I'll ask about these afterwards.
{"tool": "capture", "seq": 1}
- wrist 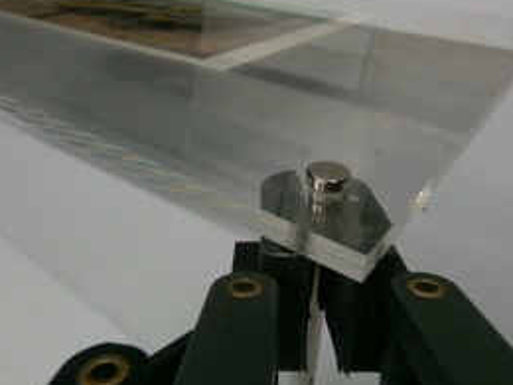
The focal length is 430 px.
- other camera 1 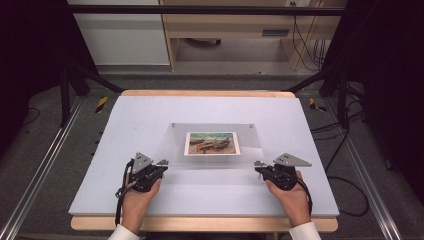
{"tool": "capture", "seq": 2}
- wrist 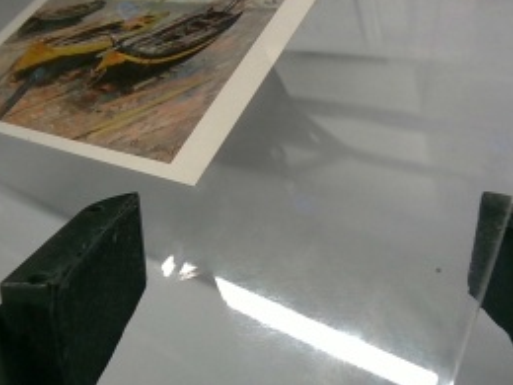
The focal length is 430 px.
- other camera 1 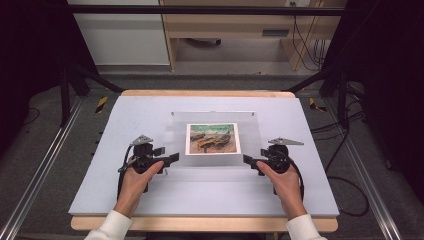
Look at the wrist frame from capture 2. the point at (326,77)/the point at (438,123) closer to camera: The point at (438,123)
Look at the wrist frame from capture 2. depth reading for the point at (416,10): 216 mm
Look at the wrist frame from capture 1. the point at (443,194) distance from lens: 170 mm
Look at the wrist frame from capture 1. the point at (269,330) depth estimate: 61 mm
